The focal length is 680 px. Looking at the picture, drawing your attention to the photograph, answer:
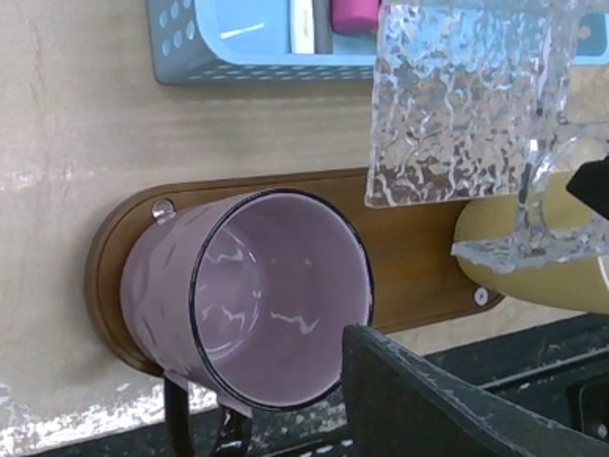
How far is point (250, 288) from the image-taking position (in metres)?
0.351

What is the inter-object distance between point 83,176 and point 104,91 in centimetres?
4.7

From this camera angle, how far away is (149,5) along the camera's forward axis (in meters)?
0.356

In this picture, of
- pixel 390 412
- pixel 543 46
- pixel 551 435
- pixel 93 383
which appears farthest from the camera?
pixel 93 383

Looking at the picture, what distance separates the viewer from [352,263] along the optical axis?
0.988 ft

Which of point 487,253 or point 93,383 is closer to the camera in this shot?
point 487,253

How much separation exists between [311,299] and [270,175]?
9.4 cm

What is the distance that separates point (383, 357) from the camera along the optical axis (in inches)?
4.90

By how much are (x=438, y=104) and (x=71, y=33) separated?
196 mm

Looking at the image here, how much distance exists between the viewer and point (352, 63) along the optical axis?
1.110ft

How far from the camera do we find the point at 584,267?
36.9 cm

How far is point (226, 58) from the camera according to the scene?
0.296 metres

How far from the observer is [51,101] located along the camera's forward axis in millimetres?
330

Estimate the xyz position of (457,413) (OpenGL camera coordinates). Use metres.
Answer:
(0.020, -0.025, -0.098)

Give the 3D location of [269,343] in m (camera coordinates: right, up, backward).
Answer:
(-0.018, -0.056, -0.333)

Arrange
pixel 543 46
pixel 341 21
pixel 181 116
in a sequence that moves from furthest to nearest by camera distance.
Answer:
pixel 341 21 > pixel 181 116 > pixel 543 46

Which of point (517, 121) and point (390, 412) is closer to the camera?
point (390, 412)

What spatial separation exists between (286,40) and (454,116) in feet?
0.621

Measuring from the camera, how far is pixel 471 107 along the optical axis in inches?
9.82

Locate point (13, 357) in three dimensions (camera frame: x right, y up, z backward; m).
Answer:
(-0.144, -0.064, -0.317)

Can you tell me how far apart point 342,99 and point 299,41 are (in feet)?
0.167

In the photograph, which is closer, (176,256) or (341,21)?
(176,256)

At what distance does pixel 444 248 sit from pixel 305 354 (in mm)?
172
